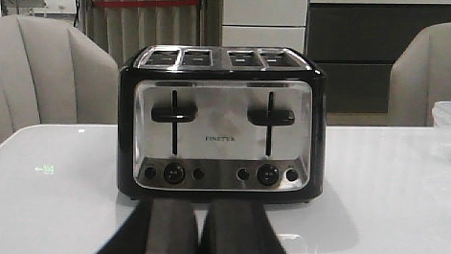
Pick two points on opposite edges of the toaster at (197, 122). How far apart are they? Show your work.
Actual size ≈ 25.1 cm
Endpoints: (118, 121), (324, 125)
Size in the image = √((324 − 118)² + (125 − 121)²) = 206 px
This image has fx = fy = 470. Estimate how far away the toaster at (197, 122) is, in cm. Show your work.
Depth = focal length × actual size ÷ size in the image = 470 × 25.1 ÷ 206 = 57.3 cm
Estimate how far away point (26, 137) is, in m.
0.854
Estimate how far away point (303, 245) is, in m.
0.512
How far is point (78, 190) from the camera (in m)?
0.642
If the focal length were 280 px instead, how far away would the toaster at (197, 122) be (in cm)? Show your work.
Depth = focal length × actual size ÷ size in the image = 280 × 25.1 ÷ 206 = 34.1 cm
